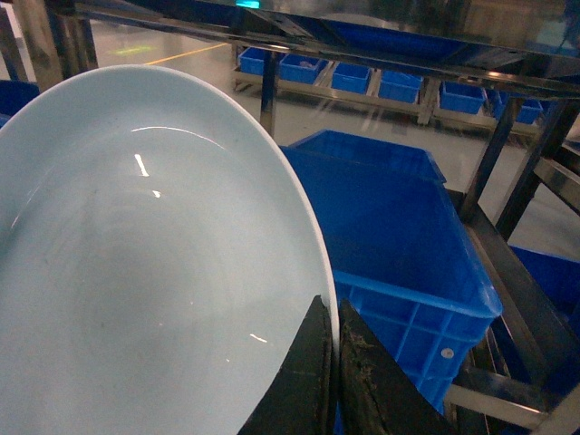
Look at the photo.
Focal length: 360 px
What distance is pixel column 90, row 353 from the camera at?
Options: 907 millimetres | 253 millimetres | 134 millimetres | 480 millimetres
134 millimetres
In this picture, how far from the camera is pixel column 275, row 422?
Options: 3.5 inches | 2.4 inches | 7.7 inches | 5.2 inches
2.4 inches
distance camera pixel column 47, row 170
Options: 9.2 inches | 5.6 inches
5.6 inches
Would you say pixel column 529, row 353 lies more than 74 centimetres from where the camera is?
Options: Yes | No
No
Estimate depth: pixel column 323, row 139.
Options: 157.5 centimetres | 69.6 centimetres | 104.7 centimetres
104.7 centimetres
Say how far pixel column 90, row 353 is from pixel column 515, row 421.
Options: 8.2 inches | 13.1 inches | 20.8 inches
20.8 inches
